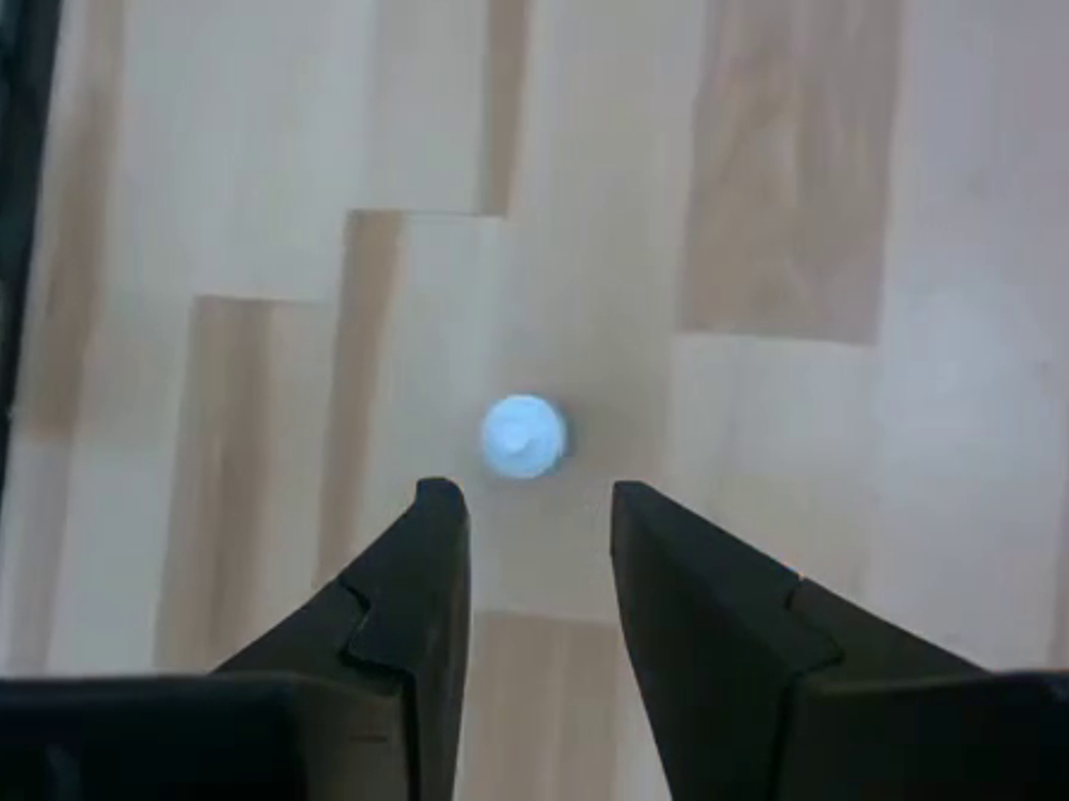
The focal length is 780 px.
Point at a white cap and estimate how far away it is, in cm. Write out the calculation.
Pixel: (524, 433)
Edges: (481, 436), (565, 436)
Apparent span = 565 - 481 = 84 px
Real span ~ 1.8 cm
Distance from the camera = focal length * real span / apparent span = 780 * 1.8 / 84 = 16.7 cm
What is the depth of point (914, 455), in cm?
17.5
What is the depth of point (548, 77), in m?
0.198
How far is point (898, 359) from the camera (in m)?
0.177
